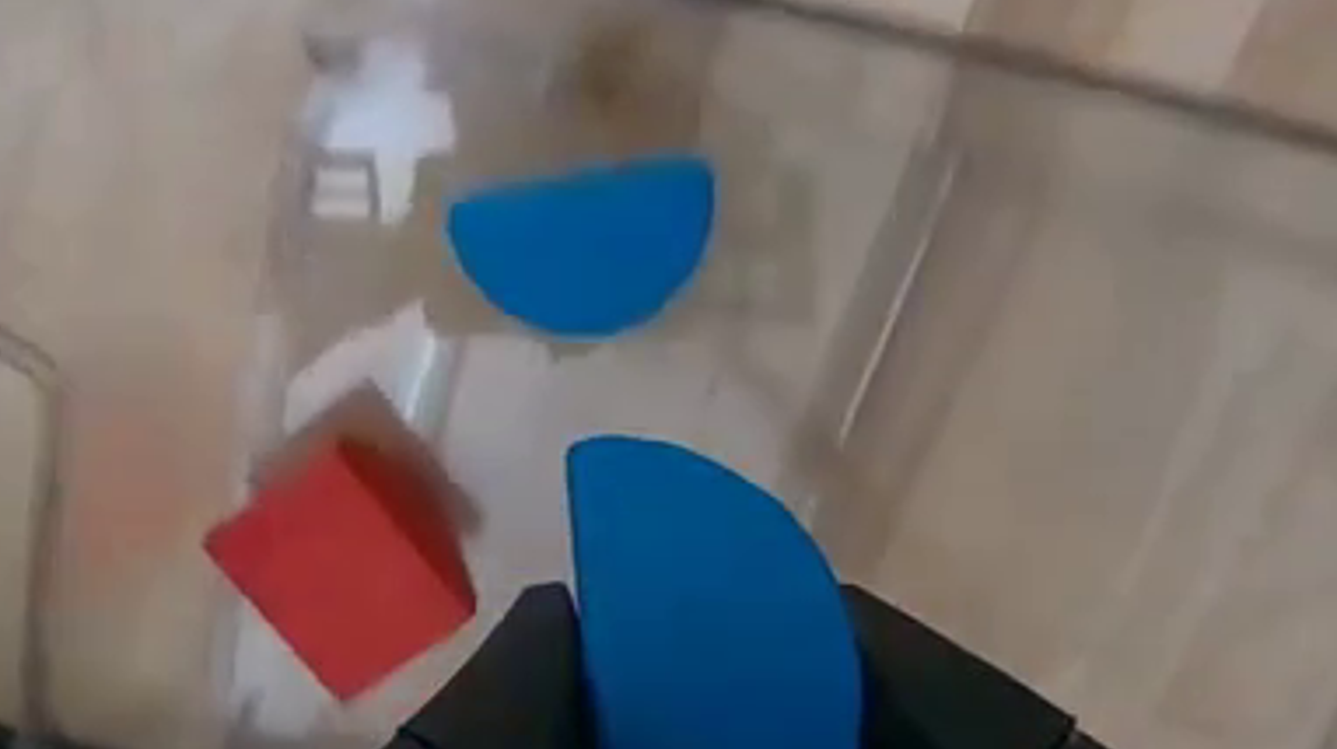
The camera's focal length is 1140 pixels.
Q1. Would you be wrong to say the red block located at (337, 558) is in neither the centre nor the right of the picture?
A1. no

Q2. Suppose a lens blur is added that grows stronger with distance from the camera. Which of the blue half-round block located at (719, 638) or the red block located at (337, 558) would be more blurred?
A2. the red block

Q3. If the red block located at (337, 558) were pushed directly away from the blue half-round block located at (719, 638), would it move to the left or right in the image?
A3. left

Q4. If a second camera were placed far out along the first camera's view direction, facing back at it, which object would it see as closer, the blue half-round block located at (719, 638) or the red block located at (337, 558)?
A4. the red block

